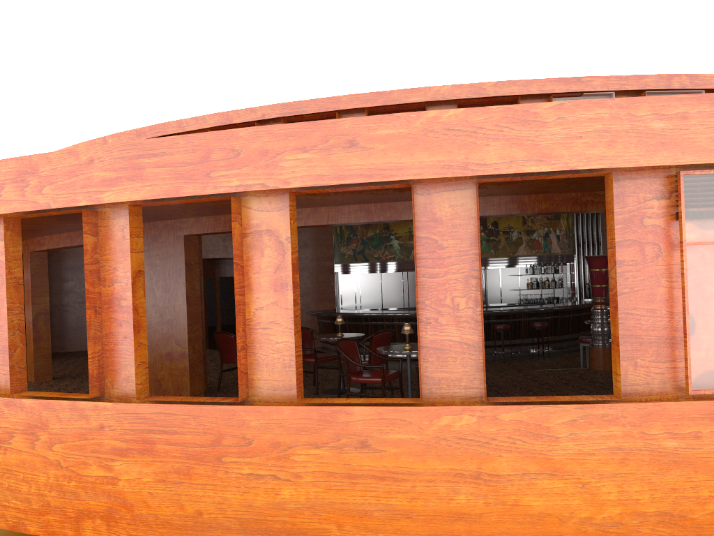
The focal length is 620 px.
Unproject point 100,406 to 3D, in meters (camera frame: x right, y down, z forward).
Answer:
(-1.90, 0.96, 4.59)

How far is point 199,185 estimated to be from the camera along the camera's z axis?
431 centimetres

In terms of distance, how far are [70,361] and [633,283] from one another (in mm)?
11260

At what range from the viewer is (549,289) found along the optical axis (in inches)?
641

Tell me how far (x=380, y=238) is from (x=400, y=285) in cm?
137

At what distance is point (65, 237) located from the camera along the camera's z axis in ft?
28.9

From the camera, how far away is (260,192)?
443cm

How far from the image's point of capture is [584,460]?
386 cm

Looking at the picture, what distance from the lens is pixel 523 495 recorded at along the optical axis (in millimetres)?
3905

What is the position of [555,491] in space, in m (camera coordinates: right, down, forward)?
(1.25, 1.35, 3.88)

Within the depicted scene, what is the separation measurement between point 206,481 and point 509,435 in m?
2.11

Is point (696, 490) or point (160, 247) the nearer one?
point (696, 490)

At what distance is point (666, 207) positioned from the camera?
4038 millimetres

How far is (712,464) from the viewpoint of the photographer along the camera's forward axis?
3821mm

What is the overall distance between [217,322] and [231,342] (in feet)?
27.9

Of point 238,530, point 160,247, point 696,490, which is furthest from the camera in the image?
point 160,247

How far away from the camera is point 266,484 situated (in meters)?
4.20

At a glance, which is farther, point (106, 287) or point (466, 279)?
point (106, 287)

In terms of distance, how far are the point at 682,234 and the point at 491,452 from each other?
1842mm

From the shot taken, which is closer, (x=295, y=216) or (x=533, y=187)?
(x=295, y=216)

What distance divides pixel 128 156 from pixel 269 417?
2127 millimetres

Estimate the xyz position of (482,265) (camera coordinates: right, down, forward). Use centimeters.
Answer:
(327, -29, 1606)

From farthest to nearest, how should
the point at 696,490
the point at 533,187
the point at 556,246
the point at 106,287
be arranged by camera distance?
1. the point at 556,246
2. the point at 533,187
3. the point at 106,287
4. the point at 696,490
